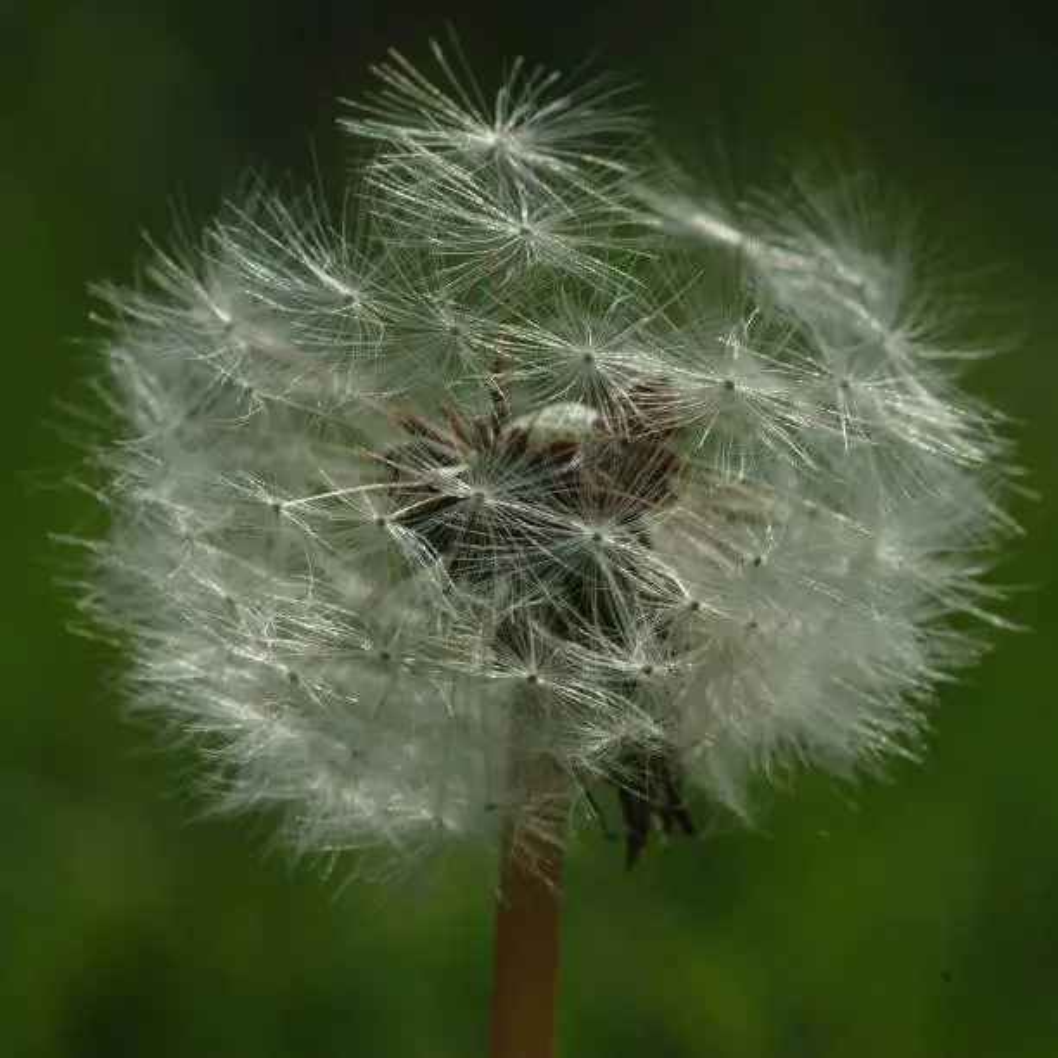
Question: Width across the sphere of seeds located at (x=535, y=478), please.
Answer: Roughly 0.042 metres.

